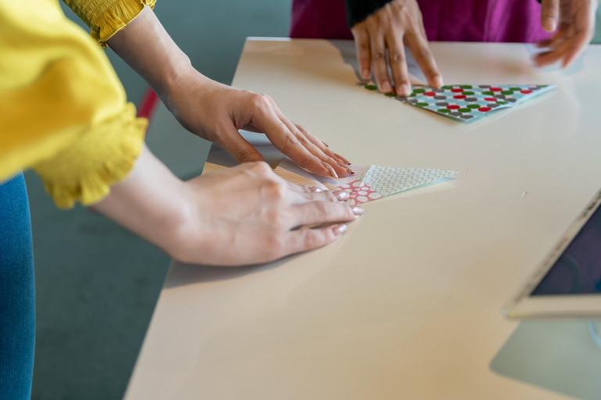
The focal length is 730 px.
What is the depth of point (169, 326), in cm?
62.3
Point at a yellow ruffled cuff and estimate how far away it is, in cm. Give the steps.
Position in the image: (95, 160)
Edges: (51, 195), (146, 119)
Span in pixels = √((146 − 51)² + (195 − 119)²) = 122 px
True span ≈ 9.5 cm
Depth = focal length × true span / span in pixels = 730 × 9.5 / 122 = 56.8 cm
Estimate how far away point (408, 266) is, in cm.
68.1
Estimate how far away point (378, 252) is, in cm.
69.9
